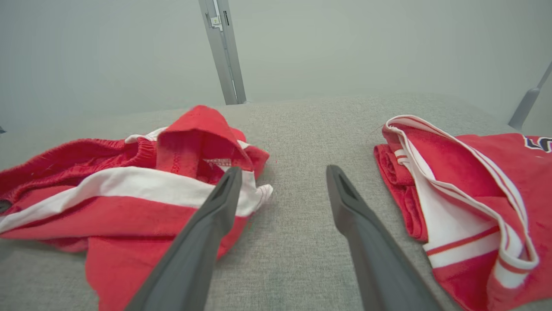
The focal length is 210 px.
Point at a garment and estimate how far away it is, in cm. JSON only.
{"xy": [104, 197], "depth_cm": 16.0}
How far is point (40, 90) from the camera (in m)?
0.706
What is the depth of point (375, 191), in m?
0.199
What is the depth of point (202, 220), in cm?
7.4
